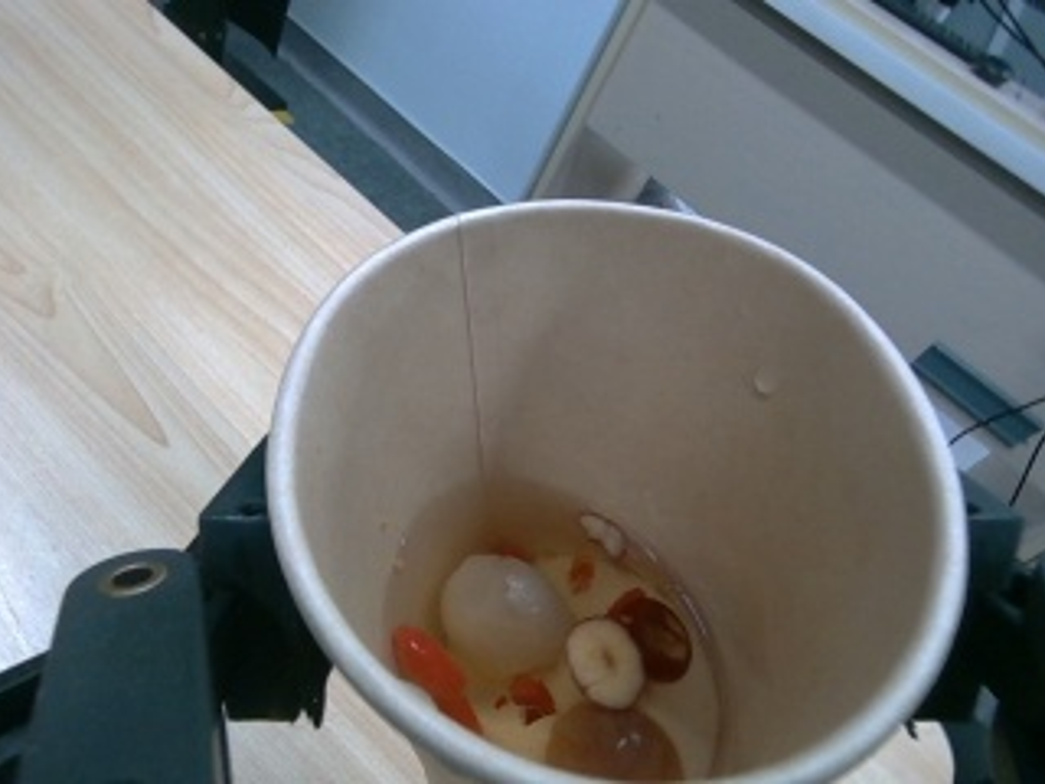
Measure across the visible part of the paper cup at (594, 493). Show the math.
True span ≈ 6.7 cm
Edges: (269, 493), (958, 493)
Span in the image = 958 - 269 = 689 px
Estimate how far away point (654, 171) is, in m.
1.39
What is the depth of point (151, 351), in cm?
27.8
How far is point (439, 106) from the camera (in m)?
1.58
